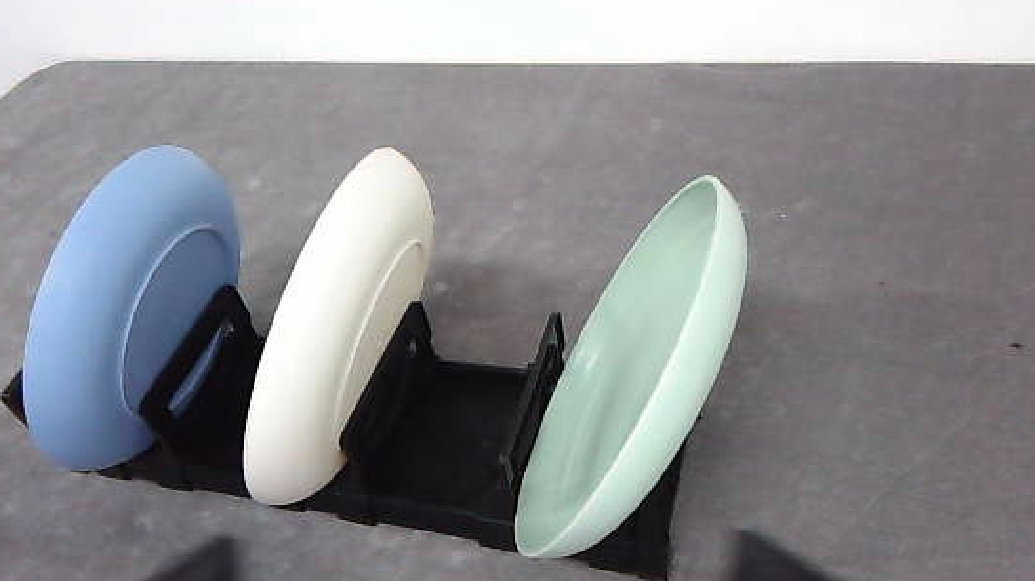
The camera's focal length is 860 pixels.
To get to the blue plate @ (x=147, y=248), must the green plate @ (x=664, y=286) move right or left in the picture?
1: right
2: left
2

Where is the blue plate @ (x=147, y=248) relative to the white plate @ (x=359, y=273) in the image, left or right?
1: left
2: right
1

